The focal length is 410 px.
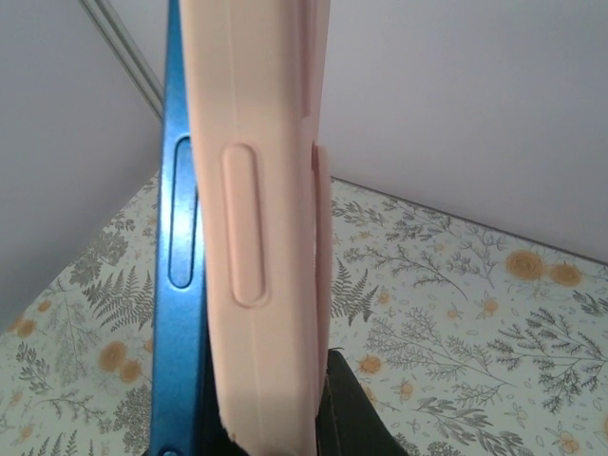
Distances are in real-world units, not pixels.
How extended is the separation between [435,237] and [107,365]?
17.87 inches

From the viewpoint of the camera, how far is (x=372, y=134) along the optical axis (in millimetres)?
506

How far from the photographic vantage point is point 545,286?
17.50 inches

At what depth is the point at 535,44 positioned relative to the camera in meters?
0.314

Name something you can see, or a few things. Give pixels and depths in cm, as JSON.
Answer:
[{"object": "peach phone case", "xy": [265, 237], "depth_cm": 4.4}]

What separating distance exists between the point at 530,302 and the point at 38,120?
70.7 centimetres

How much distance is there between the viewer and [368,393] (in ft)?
1.396

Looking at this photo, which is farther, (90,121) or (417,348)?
(90,121)

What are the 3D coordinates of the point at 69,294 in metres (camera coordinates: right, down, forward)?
(-0.359, 0.103, 0.616)

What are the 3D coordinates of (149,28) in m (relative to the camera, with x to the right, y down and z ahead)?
(-0.230, -0.296, 0.602)

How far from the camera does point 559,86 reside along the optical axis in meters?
0.329

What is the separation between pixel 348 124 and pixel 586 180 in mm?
263

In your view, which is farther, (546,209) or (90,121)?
(90,121)

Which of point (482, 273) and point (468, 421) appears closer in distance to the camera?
point (468, 421)

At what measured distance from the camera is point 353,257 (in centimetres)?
52.8

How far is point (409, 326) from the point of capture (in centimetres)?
45.7

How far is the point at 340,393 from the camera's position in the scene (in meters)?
0.071

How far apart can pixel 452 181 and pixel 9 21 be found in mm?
615
